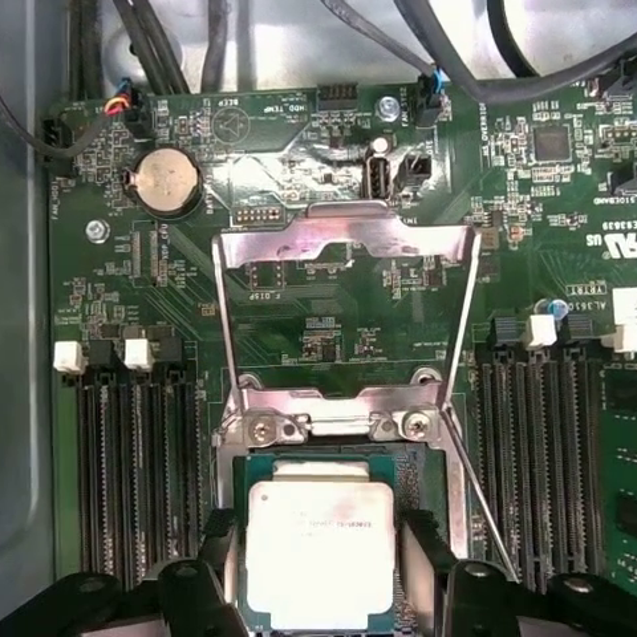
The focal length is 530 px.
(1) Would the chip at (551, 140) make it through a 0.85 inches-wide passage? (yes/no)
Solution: Yes.
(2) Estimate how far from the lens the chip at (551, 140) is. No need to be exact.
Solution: 7 inches.
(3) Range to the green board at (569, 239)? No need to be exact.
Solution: 6 inches.
